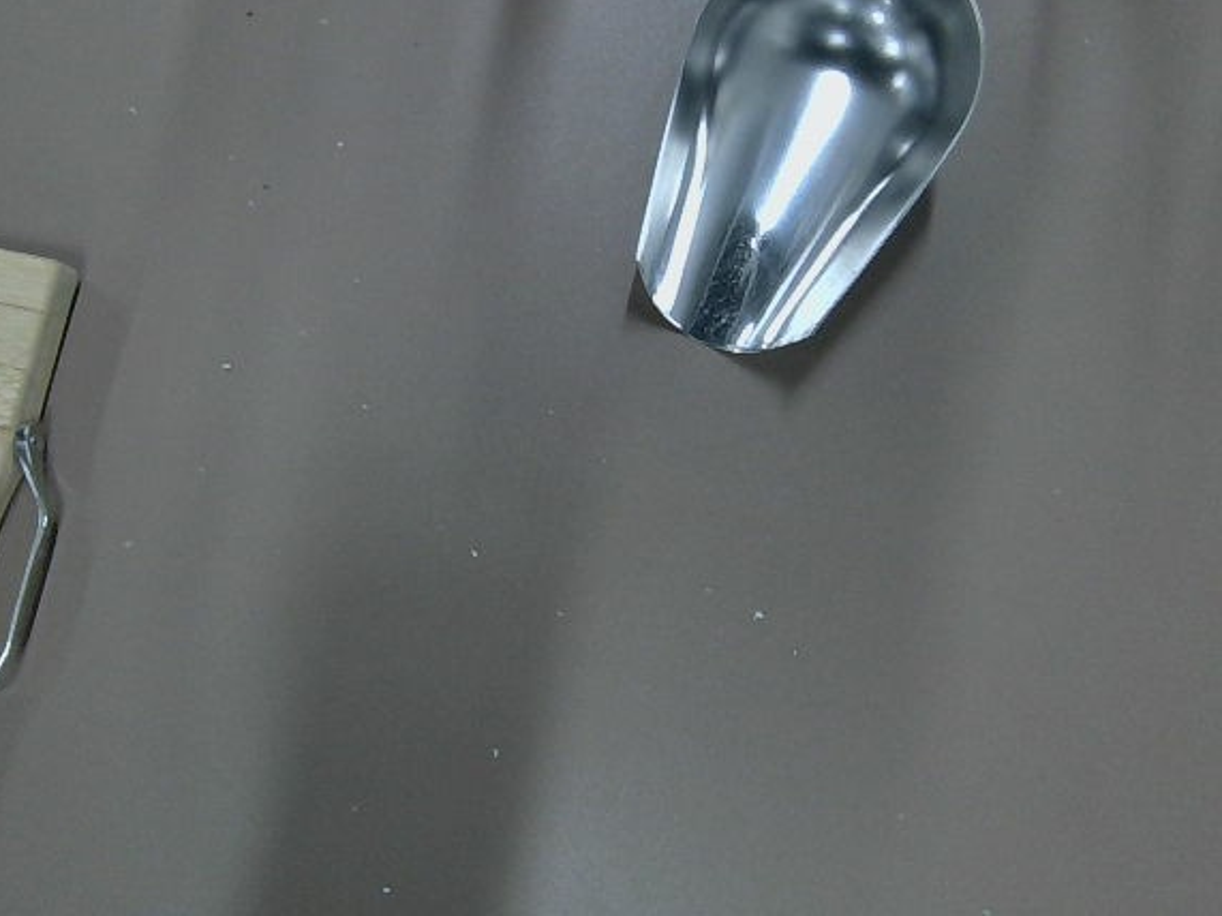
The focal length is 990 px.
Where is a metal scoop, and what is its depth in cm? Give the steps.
Position in the image: (829, 82)
Edges: (693, 32), (923, 185)
Size in the image = √((923 - 693)² + (185 - 32)²) = 276 px
Actual size ≈ 9.4 cm
Depth = focal length × actual size / size in the image = 990 × 9.4 / 276 = 33.7 cm
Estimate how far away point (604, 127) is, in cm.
37.9
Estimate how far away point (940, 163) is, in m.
0.331
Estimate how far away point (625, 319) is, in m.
0.368
